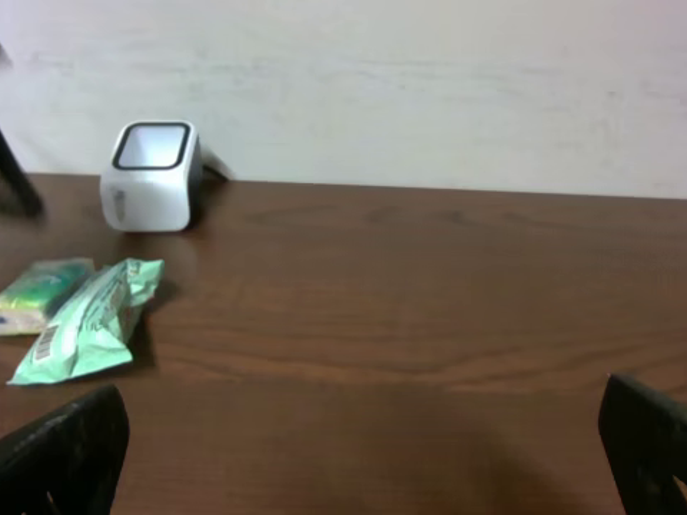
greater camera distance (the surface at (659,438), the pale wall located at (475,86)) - the pale wall located at (475,86)
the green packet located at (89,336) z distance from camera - 30.3 cm
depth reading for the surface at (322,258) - 45.1 cm
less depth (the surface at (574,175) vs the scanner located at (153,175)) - the scanner located at (153,175)
